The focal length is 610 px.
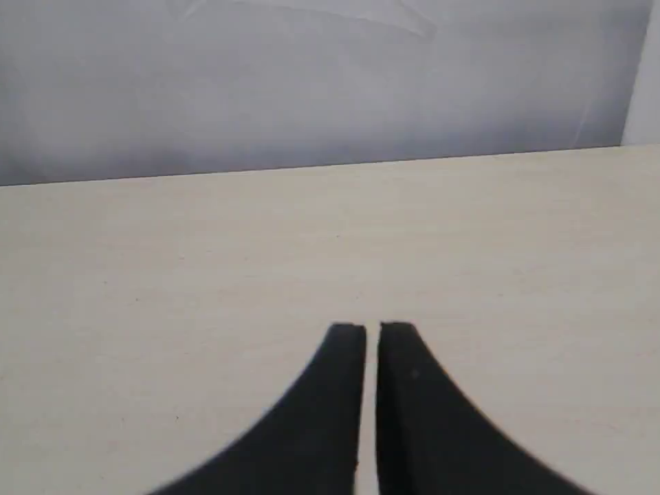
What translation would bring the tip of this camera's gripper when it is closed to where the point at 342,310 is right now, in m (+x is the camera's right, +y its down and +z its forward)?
(0.001, 0.023, 0.335)

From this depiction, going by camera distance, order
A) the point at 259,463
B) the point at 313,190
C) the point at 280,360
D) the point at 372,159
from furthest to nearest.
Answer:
the point at 372,159, the point at 313,190, the point at 280,360, the point at 259,463

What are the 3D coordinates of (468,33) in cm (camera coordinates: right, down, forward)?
(15.0, -23.3, 65.8)

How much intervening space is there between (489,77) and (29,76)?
1.664ft

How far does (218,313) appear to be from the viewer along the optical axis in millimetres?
467

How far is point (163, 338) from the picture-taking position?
1.463ft

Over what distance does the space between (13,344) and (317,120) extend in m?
0.396

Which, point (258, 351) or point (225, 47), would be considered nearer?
point (258, 351)

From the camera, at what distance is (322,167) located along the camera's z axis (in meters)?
0.699

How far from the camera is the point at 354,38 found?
664 mm

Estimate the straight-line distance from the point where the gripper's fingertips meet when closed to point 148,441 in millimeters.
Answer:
281

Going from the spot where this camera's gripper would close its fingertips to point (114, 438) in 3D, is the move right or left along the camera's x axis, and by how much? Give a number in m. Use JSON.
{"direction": "left", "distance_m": 0.133}

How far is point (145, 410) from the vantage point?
0.386 m

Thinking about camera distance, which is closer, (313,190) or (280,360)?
(280,360)

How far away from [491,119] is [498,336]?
366 millimetres

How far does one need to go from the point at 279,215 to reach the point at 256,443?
0.529 meters

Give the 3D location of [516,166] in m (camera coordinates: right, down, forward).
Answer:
(0.203, -0.089, 0.660)

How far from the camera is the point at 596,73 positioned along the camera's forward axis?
2.215 ft

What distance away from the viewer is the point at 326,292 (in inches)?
18.80

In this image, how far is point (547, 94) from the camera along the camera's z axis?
68.9 centimetres

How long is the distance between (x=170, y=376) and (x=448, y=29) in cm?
46.6

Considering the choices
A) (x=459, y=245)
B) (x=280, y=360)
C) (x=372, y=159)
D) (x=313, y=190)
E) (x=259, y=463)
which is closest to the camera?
(x=259, y=463)

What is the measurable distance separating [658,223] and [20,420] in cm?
51.1

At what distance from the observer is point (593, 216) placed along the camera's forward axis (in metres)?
0.547

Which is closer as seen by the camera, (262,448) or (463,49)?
(262,448)

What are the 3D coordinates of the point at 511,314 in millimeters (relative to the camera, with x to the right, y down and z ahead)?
(129, 48, 433)

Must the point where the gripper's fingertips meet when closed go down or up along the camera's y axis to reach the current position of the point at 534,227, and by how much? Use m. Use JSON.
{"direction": "up", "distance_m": 0.042}
